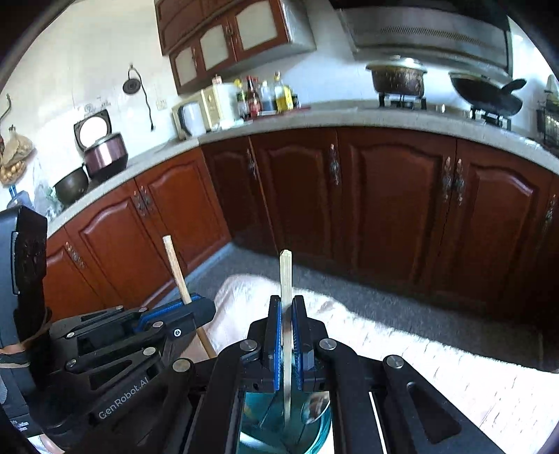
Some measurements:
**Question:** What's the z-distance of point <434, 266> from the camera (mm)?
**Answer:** 683 mm

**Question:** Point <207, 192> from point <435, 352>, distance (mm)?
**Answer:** 1256 mm

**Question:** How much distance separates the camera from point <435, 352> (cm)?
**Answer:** 19.3 cm

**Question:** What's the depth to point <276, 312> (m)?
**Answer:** 0.103 m

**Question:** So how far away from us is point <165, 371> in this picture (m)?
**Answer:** 0.061 m

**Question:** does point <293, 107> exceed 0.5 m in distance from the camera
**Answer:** yes

